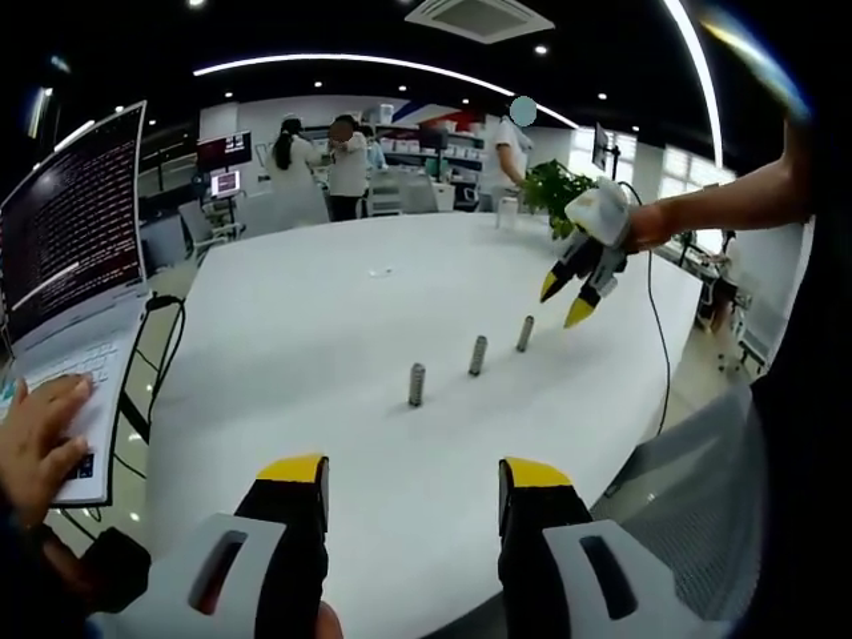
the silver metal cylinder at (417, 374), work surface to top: 5.6 centimeters
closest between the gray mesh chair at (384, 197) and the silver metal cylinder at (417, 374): The silver metal cylinder
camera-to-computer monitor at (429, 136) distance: 350.5 centimeters
